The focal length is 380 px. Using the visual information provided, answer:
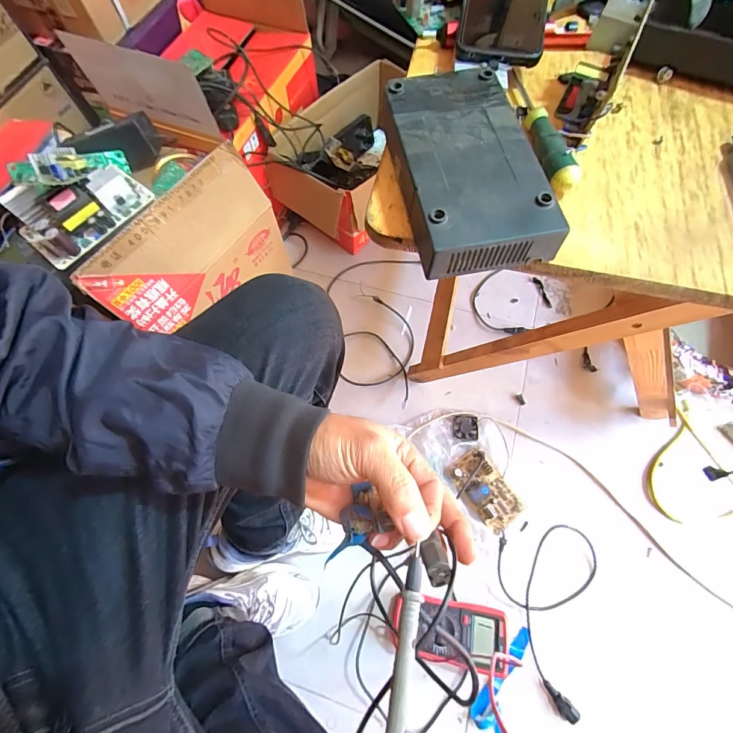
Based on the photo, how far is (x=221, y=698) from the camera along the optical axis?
0.433 m

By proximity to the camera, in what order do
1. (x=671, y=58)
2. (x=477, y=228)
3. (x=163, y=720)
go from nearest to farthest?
(x=477, y=228) < (x=163, y=720) < (x=671, y=58)

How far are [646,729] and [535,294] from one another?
80.6 cm

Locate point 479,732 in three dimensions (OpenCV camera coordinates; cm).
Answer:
(18.0, 58.3, 59.9)

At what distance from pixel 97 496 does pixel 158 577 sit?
3.27 inches

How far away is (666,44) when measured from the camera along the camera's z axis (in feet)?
1.104

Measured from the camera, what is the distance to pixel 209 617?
0.510 m

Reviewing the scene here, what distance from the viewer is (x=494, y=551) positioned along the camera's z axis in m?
0.681

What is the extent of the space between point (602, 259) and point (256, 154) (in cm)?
75.7

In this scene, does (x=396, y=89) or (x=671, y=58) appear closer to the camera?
(x=396, y=89)

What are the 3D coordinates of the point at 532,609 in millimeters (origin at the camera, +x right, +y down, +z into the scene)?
(289, 422, 654)

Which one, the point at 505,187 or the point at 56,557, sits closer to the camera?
the point at 505,187

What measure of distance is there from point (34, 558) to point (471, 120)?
485 millimetres

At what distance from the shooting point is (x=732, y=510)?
0.696 meters

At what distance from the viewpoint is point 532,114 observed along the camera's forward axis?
323 mm

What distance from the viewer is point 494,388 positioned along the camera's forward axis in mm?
816

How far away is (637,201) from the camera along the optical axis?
304 mm

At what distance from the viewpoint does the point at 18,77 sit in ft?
2.393

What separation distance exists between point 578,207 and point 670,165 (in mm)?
100

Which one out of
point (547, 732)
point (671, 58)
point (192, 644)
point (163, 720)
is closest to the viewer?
point (163, 720)

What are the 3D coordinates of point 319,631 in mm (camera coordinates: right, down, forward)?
(-83, 466, 662)

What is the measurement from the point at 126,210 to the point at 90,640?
1.693 feet

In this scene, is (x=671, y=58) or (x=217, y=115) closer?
(x=671, y=58)
